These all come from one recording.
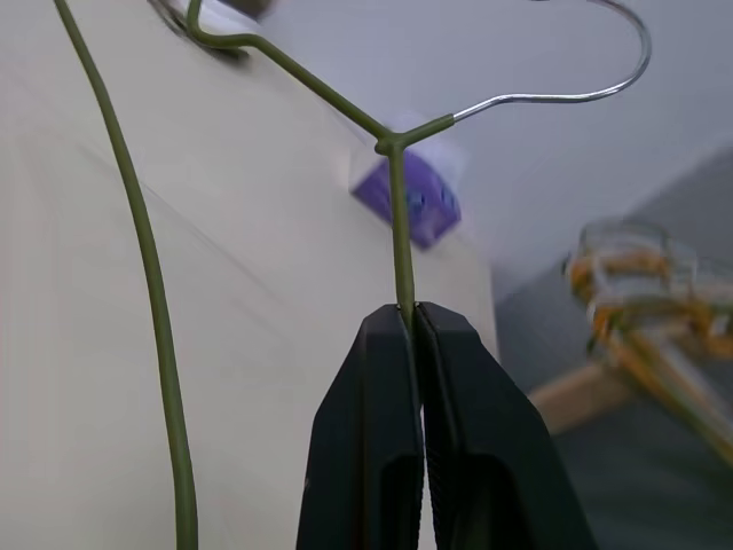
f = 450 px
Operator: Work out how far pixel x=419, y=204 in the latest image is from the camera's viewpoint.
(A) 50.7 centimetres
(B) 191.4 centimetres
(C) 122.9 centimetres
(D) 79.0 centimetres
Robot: A
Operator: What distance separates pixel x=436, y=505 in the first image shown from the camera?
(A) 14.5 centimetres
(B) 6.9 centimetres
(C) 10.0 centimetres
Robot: B
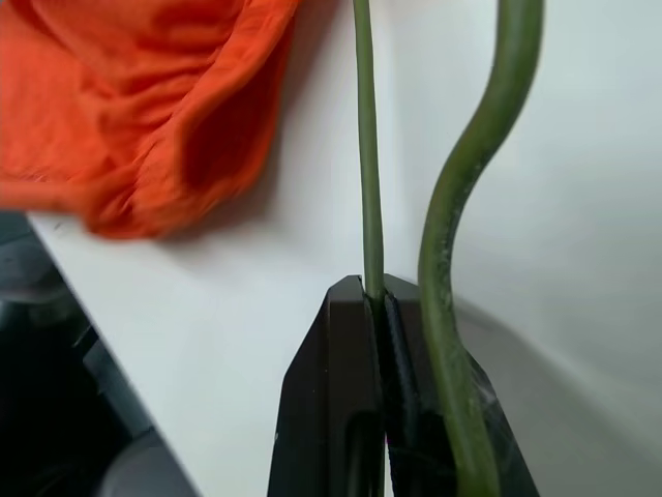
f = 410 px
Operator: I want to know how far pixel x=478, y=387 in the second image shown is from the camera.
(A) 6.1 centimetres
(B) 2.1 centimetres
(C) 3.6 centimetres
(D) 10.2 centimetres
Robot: A
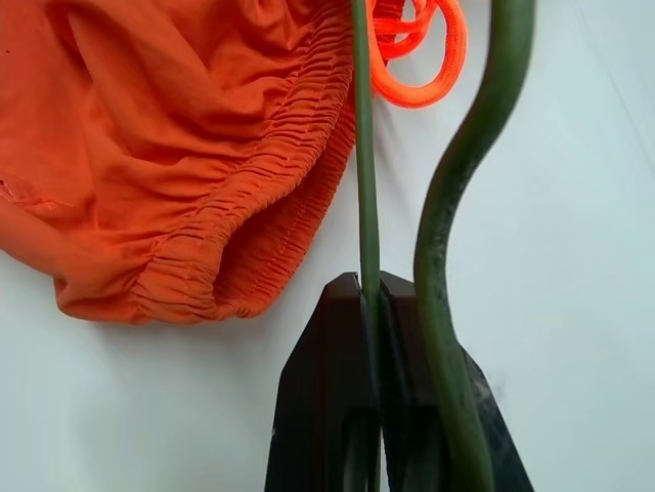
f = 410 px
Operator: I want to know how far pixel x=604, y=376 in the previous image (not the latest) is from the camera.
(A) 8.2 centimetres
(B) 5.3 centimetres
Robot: A
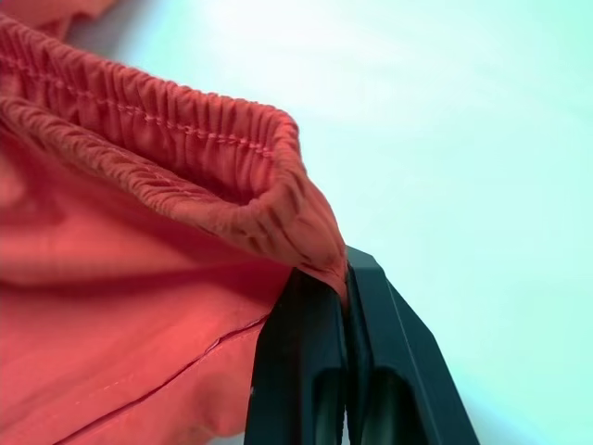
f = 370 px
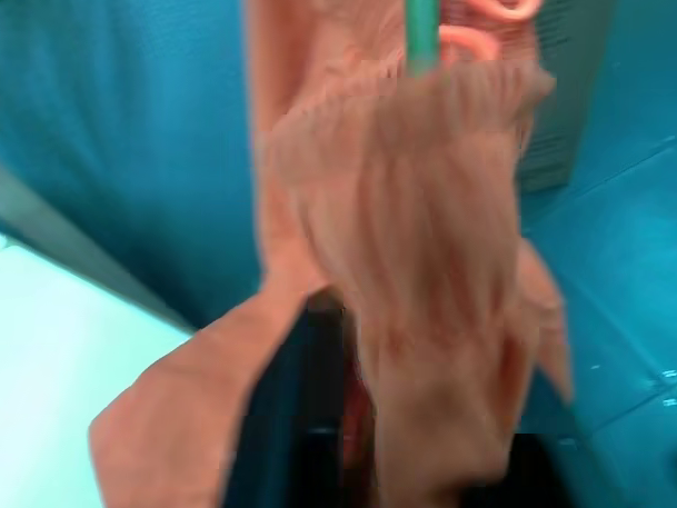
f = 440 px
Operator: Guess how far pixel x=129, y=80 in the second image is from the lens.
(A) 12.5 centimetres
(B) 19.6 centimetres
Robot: A
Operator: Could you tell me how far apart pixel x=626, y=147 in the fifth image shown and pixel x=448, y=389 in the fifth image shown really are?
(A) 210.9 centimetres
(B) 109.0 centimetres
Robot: B
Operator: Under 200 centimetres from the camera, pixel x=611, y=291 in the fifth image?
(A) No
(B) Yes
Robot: B
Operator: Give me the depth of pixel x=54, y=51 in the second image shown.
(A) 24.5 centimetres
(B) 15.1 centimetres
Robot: B
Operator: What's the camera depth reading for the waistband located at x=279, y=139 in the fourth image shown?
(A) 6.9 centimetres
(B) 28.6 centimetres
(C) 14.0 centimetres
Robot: A
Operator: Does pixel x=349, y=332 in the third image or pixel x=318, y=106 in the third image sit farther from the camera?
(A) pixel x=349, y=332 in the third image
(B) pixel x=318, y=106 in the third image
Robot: B
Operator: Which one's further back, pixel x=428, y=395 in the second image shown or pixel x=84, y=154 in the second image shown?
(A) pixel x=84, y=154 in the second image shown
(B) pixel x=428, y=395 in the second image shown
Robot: A
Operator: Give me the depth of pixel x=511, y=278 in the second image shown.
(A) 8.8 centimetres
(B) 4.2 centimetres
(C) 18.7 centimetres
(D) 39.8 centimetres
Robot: A
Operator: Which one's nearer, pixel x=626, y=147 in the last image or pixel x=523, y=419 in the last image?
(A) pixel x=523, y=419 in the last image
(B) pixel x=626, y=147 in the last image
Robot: A
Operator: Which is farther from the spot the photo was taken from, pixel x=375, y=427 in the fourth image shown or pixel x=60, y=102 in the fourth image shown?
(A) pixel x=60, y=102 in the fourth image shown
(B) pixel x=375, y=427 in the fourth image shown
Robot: A
